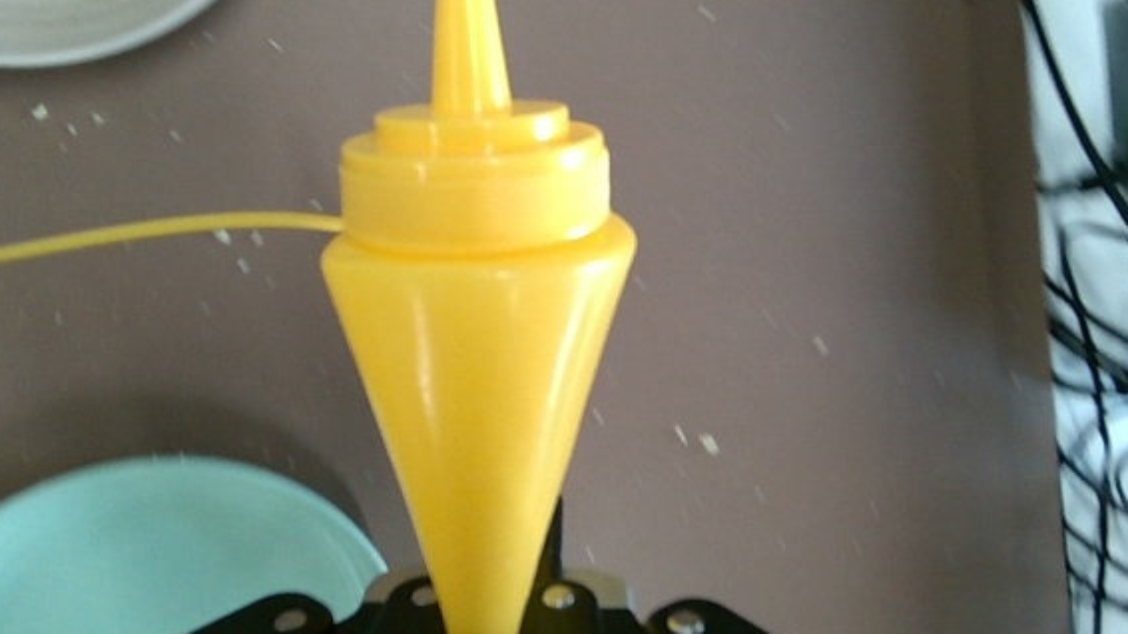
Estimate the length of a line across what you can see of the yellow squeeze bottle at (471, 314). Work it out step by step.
Real size ≈ 3.9 cm
Opposite edges: (325, 276), (601, 349)
Size in the image = √((601 − 325)² + (349 − 276)²) = 285 px
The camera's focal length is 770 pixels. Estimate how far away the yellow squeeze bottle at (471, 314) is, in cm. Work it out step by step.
Depth = focal length × real size ÷ size in the image = 770 × 3.9 ÷ 285 = 10.5 cm
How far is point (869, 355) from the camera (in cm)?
41.9
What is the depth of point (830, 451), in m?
0.42
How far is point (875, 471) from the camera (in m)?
0.43
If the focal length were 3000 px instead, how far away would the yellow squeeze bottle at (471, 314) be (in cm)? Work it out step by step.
Depth = focal length × real size ÷ size in the image = 3000 × 3.9 ÷ 285 = 41.1 cm
